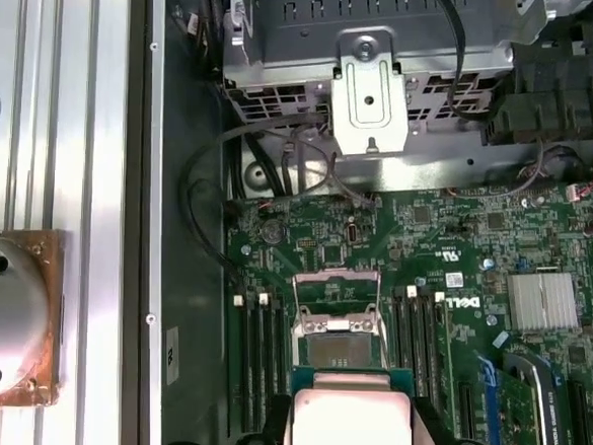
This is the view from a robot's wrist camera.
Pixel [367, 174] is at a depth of 13.4in.
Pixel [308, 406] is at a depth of 5.9in.
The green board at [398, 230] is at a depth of 13.1in.
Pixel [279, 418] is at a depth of 5.6in.
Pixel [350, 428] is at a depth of 5.8in.
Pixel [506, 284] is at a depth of 12.8in.
